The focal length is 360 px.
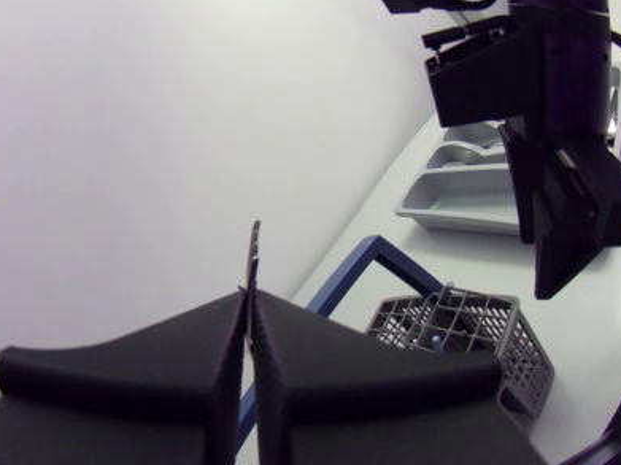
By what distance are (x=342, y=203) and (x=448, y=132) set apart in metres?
0.327

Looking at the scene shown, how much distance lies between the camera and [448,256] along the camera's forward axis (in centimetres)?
48.7

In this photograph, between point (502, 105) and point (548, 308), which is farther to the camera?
point (548, 308)

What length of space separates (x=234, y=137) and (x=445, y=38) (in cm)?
66.4

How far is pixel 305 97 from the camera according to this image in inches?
32.07

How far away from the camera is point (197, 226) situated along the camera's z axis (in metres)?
0.730

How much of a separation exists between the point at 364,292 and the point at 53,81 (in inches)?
30.44

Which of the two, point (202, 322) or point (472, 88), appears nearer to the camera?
point (202, 322)

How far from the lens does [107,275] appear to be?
65.8 cm

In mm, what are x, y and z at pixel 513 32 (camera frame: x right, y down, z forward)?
(93, -82, 120)

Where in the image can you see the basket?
(451, 334)

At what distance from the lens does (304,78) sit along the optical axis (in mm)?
813

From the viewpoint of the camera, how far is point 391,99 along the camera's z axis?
35.70 inches

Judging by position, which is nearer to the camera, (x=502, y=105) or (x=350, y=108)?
(x=502, y=105)

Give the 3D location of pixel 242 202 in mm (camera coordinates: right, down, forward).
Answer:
(-147, -65, 765)

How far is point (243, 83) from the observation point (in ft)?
2.483

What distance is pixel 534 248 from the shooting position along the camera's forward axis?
1.191ft

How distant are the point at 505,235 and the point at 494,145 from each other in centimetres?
21.1
